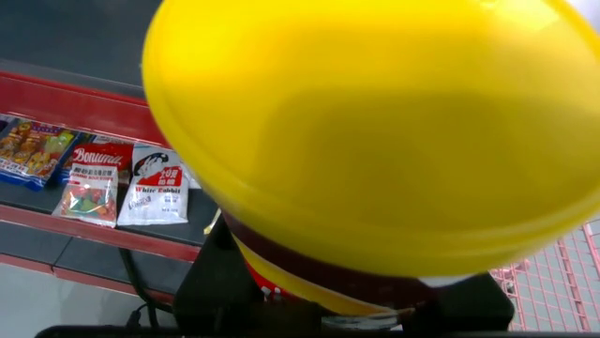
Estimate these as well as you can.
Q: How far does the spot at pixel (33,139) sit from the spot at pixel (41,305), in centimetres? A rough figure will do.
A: 60 centimetres
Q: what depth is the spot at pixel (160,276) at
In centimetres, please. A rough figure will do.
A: 95 centimetres
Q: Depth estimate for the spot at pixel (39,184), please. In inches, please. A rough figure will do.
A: 25 inches
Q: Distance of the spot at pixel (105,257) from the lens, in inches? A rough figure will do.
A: 38 inches
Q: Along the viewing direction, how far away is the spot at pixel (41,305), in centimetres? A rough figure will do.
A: 95 centimetres
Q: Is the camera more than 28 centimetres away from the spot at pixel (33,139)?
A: yes
